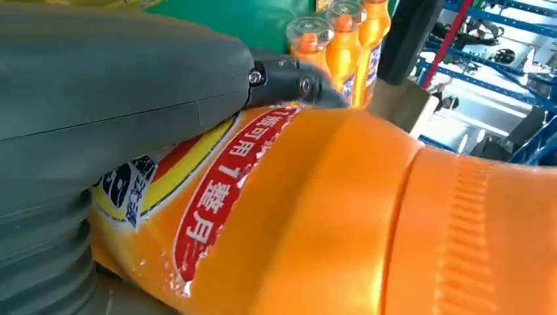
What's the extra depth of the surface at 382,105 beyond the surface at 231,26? 0.671 meters.
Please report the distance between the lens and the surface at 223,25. 0.283 meters.
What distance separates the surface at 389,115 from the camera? 0.984 meters.
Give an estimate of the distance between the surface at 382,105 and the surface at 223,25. 0.792 meters.
